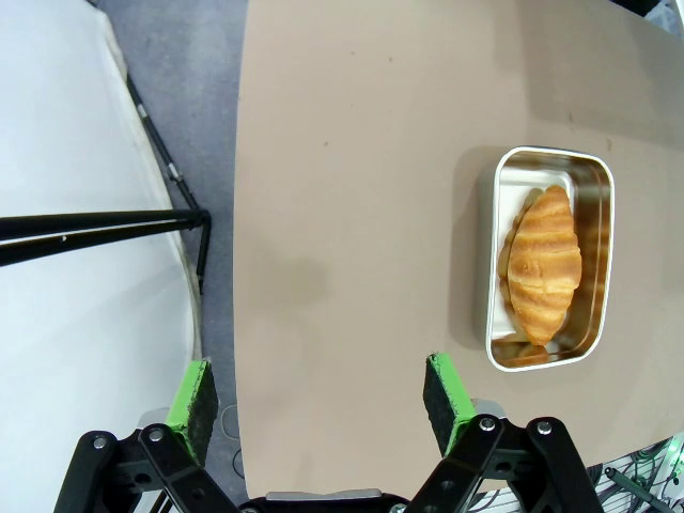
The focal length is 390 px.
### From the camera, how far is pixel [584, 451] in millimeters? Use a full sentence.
From where the picture was taken, pixel [584, 451] is about 381 millimetres away.

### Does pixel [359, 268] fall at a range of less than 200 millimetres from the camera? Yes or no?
no

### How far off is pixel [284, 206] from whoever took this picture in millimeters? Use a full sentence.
The camera sees pixel [284, 206] at a depth of 326 millimetres.

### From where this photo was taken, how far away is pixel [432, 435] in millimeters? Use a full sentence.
Pixel [432, 435] sits 366 millimetres from the camera.

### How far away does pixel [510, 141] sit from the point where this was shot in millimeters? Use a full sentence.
The camera depth at pixel [510, 141] is 321 millimetres.

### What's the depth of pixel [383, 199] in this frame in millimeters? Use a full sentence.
Looking through the camera, pixel [383, 199] is about 327 millimetres away.

